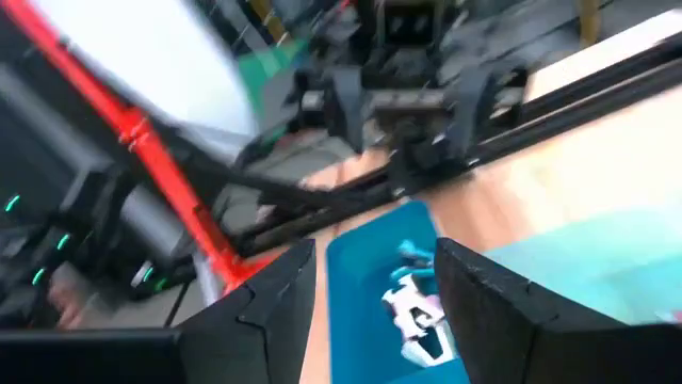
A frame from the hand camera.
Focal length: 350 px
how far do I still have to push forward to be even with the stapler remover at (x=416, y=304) 180 mm.
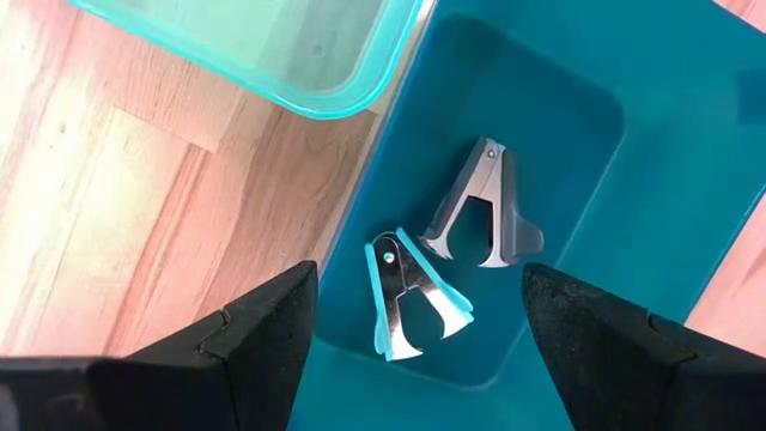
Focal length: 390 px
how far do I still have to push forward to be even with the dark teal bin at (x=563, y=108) 94 mm.
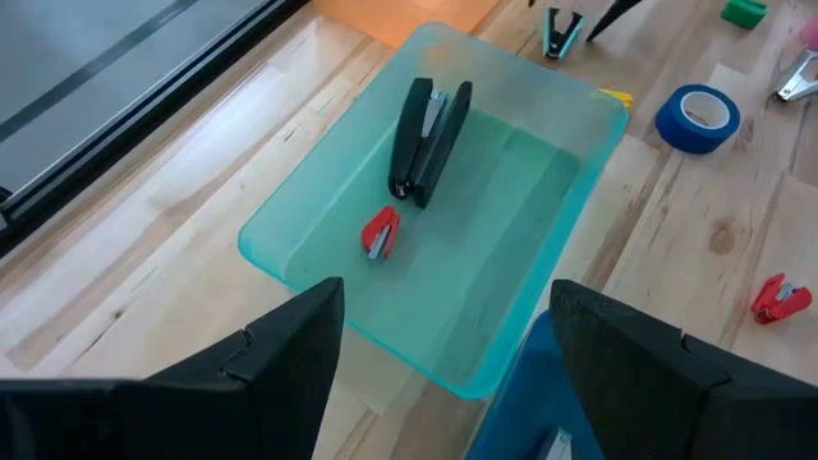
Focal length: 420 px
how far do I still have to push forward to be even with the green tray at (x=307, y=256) 212 mm.
